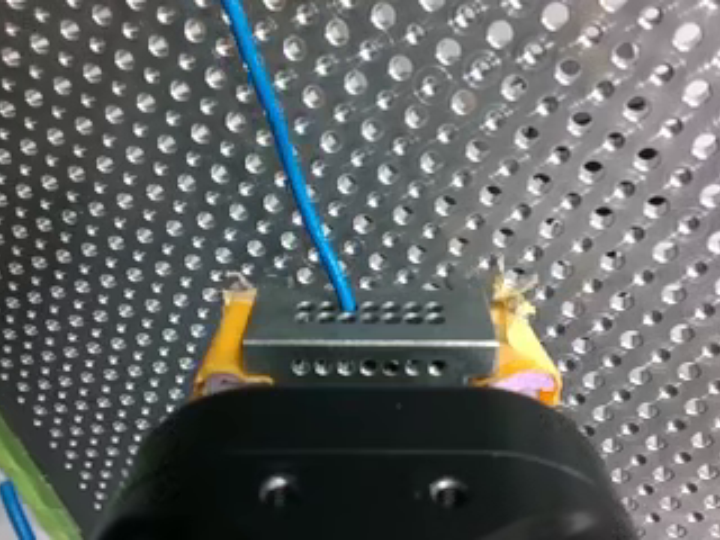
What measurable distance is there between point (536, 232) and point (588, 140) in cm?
4.4

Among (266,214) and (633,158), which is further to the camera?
(266,214)

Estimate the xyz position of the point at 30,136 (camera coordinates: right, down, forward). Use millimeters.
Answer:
(-164, -67, 339)

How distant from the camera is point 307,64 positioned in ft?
0.900

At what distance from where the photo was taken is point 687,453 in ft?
1.037

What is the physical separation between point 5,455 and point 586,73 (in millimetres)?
469

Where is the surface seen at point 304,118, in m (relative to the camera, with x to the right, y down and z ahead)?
(-0.023, -0.065, 0.288)

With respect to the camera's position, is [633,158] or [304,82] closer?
[633,158]

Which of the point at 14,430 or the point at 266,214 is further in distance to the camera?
the point at 14,430

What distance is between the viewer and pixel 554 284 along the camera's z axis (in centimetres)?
29.0

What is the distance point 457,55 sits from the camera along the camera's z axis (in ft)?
0.834

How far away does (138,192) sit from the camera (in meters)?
0.336

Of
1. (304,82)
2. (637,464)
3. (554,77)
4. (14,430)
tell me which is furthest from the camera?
(14,430)

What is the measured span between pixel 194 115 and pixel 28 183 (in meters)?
0.115

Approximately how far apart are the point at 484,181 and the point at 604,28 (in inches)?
2.81

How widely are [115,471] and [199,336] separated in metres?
0.161

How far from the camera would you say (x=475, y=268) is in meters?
0.299

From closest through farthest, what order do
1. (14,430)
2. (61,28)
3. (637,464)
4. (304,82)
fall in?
(304,82), (61,28), (637,464), (14,430)

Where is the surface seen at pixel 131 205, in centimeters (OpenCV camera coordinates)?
(-11.5, -3.2, 34.3)

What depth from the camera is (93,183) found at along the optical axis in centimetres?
34.2

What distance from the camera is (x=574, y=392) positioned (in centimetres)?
31.6

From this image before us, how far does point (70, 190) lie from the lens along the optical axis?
34.9 centimetres

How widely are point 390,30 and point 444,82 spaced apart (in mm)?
28
